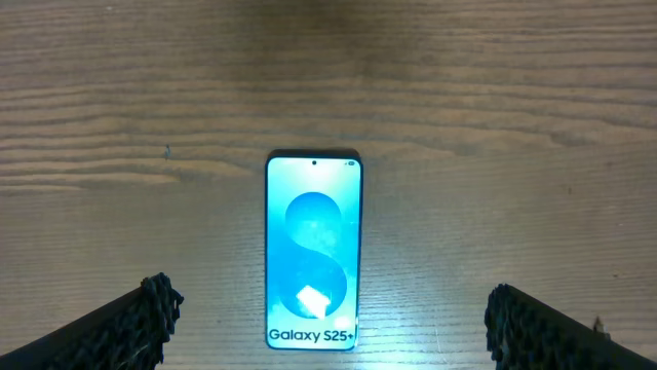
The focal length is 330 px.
Is the phone's width bigger than 5.8 centimetres?
=> yes
The length of the phone is what? Measure in cm. Round it. Write numbers in words.
=> sixteen centimetres
